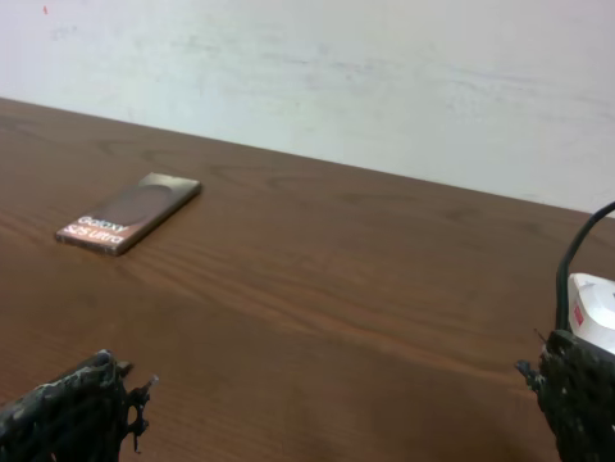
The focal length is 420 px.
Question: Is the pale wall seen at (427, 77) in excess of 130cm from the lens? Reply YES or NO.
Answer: NO.

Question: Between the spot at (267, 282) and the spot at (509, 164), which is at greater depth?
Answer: The spot at (509, 164).

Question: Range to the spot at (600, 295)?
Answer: About 30.9cm.

